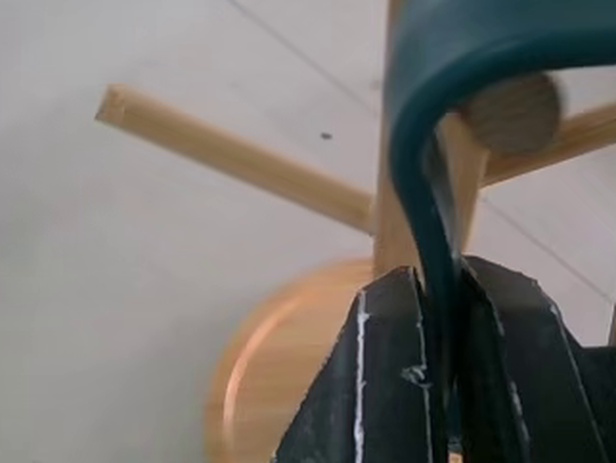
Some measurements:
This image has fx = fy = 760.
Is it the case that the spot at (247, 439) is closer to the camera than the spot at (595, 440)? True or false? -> false
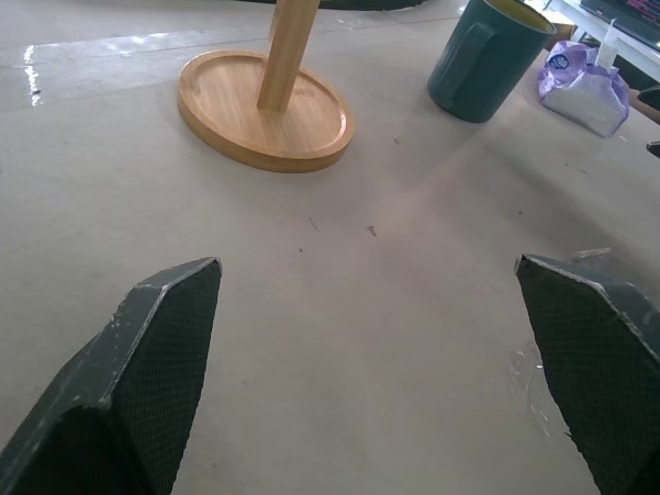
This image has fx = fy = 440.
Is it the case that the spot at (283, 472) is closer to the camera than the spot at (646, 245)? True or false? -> true
